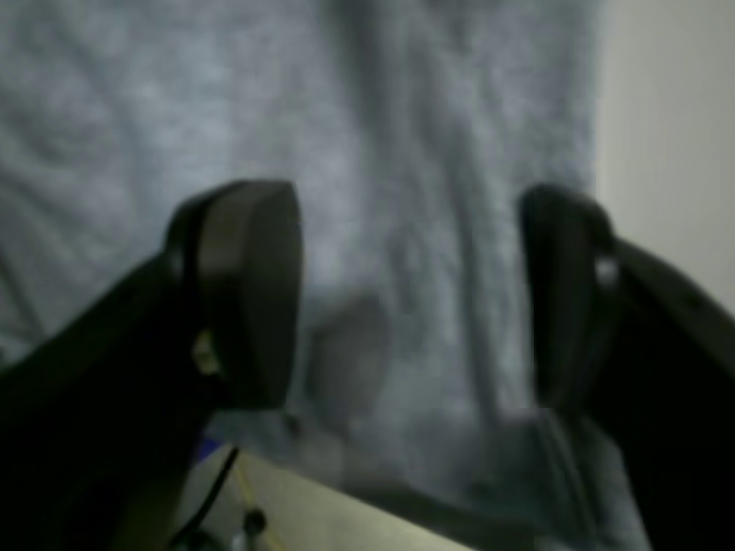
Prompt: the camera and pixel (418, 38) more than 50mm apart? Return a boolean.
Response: true

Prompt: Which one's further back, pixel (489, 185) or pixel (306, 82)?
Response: pixel (306, 82)

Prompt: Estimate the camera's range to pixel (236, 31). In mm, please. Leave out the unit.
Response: 145

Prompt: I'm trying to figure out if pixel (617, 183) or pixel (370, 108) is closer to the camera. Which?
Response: pixel (617, 183)

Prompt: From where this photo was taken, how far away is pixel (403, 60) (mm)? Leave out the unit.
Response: 121

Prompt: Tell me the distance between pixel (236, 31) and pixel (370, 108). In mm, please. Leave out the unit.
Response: 46

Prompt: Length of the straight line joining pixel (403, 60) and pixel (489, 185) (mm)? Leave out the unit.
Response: 36

